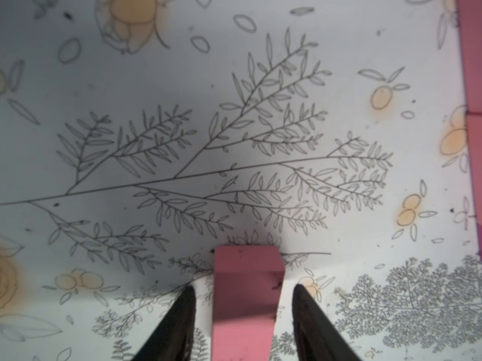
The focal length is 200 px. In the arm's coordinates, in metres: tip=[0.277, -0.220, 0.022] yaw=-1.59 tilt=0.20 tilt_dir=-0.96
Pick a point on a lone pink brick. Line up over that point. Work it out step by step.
Lone pink brick: at (245, 312)
Going straight down, the gripper lands at: (241, 294)
Offset right in the picture ≈ 0.000 m
Offset up in the picture ≈ 0.000 m
Picture right, in the arm's axes = (cos(yaw), sin(yaw)) = (cos(-1.59), sin(-1.59)) = (-0.019, -1.000)
Picture up, in the arm's axes = (-sin(yaw), cos(yaw)) = (1.000, -0.019)
Move = offset right × picture right + offset up × picture up = 0.000 × (-0.019, -1.000) + 0.000 × (1.000, -0.019) = (0.000, 0.000) m
Goal = tip + move = (0.277, -0.220) + (0.000, 0.000) = (0.277, -0.220) m
Distance to move = √(0.000² + 0.000²) = 0.000 m
Lined up before the move (within 0.02 m)? 0.000 < 0.02, so yes
